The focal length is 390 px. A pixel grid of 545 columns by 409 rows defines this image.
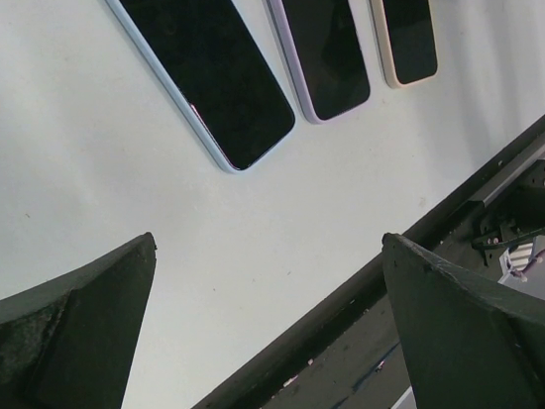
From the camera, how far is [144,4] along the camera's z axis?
233mm

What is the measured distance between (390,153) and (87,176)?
0.918ft

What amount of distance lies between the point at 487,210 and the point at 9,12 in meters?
0.512

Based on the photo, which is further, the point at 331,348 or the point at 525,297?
the point at 331,348

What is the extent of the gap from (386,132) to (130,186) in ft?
0.825

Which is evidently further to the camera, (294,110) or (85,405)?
(294,110)

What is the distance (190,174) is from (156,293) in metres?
0.084

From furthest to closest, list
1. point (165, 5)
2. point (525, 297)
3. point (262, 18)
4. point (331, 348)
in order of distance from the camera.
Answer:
point (331, 348)
point (262, 18)
point (165, 5)
point (525, 297)

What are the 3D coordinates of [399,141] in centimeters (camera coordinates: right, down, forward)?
(13.0, -6.5, 39.3)

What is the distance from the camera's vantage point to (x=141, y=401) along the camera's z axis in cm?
26.2

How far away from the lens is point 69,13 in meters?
0.221

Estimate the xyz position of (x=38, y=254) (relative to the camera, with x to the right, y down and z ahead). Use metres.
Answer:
(-0.135, 0.029, 0.221)

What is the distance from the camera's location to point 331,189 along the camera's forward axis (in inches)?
13.60

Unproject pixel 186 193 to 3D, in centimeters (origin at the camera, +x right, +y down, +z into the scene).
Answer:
(-6.0, -0.8, 27.0)

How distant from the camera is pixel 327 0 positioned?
12.29 inches

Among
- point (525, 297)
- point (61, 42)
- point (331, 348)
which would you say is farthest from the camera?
point (331, 348)

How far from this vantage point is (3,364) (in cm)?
6.7

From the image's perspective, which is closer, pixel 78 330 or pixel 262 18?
pixel 78 330

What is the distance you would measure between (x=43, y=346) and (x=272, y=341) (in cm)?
26.5

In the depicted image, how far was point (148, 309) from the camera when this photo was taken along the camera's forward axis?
0.855ft

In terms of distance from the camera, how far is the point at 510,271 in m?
0.539

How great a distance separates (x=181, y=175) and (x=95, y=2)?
4.60 inches

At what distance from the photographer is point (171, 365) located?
0.896 feet
